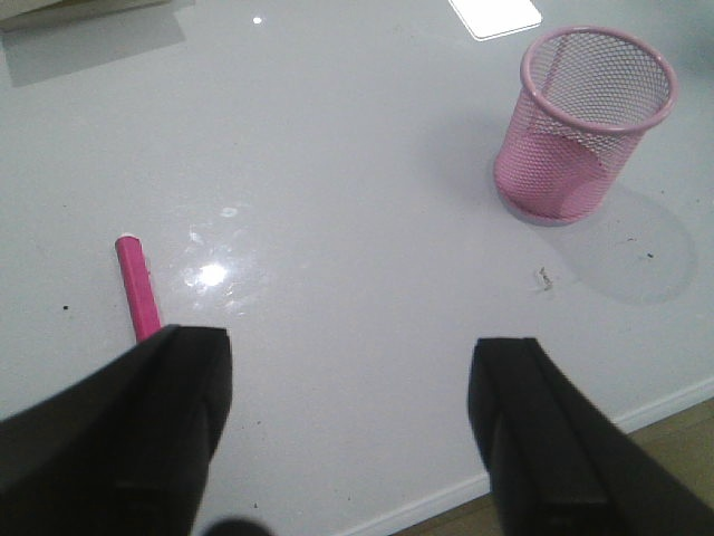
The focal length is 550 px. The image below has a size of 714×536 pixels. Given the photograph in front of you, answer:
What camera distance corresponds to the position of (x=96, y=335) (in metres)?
0.349

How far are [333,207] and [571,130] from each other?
0.550 ft

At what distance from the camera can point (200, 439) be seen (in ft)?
0.301

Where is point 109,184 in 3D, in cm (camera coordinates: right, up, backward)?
(-18.5, 4.3, -41.0)

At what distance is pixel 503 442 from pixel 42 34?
1.827ft

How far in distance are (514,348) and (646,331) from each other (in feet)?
0.934

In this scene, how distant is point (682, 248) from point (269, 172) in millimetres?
295

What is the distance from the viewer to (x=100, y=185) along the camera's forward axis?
1.342 feet

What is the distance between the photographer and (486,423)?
9.9 cm

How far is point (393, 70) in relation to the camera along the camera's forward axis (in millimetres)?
467

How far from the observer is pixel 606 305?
1.162 feet

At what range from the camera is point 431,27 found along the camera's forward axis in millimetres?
494

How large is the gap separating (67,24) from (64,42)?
0.025 metres

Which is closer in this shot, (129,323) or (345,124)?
(129,323)

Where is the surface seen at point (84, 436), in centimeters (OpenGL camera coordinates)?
(-3.7, -2.6, -7.4)

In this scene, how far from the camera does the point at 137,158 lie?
422 mm

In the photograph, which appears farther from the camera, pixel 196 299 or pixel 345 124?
pixel 345 124

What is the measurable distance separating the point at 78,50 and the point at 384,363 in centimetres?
38.7

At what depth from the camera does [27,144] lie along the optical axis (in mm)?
432

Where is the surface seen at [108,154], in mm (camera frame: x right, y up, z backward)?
(-192, 68, -425)

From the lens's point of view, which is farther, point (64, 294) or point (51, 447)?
point (64, 294)

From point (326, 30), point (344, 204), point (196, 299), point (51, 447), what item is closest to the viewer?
point (51, 447)

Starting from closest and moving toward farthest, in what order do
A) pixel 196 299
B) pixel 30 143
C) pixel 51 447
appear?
pixel 51 447 < pixel 196 299 < pixel 30 143
